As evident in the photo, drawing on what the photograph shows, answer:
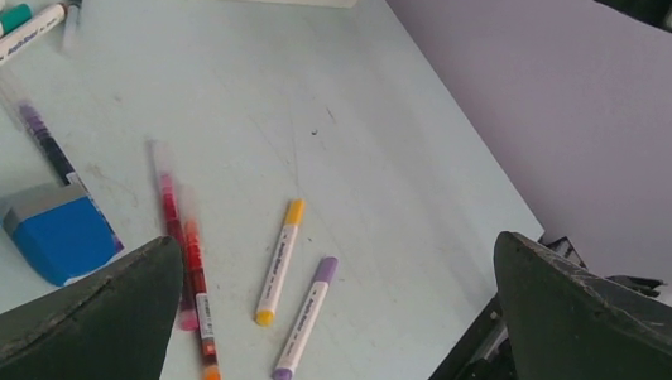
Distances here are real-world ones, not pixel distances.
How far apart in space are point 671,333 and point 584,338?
18 mm

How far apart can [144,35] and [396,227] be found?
30.1 cm

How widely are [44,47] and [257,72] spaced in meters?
0.201

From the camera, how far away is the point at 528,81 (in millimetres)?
825

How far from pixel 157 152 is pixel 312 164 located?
16.2 centimetres

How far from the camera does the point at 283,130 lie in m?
0.521

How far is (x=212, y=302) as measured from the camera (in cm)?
37.5

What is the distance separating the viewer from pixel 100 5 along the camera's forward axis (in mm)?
443

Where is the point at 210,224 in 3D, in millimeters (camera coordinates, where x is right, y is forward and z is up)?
(-94, 407, -25)

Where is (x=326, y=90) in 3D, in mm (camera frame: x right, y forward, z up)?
(-11, 609, 112)

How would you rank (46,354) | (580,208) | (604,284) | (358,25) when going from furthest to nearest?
(580,208)
(358,25)
(604,284)
(46,354)

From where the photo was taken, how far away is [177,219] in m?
0.380

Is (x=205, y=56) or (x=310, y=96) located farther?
(x=310, y=96)

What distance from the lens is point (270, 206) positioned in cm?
45.8

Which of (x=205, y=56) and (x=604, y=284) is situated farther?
(x=205, y=56)

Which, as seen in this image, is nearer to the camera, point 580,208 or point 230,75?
point 230,75

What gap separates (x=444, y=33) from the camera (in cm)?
88.2

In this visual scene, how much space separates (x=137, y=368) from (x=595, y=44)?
0.802m

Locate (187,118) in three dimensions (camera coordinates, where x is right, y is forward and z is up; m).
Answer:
(-0.122, 0.446, 0.059)

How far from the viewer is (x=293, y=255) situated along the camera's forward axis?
447 millimetres

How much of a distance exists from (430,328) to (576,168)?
44.1 centimetres

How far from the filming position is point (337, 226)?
50.3 centimetres

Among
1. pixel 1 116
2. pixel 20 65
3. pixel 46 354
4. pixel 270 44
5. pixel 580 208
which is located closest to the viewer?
pixel 46 354
